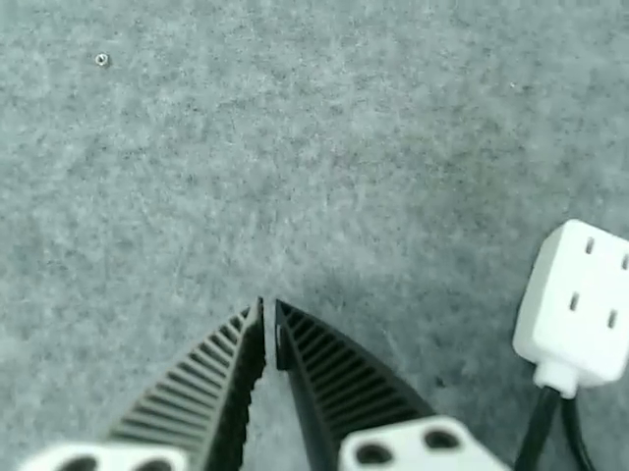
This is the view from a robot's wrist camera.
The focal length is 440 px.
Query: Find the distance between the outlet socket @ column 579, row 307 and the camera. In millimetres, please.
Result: 141 millimetres
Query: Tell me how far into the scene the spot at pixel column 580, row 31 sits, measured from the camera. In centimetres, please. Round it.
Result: 20 centimetres
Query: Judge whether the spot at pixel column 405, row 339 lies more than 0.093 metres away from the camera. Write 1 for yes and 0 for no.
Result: 1
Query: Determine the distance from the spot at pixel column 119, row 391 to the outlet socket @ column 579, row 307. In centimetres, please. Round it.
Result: 15 centimetres
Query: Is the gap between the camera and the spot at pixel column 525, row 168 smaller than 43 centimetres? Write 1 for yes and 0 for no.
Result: 1
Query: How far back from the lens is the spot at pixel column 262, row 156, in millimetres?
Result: 178 millimetres
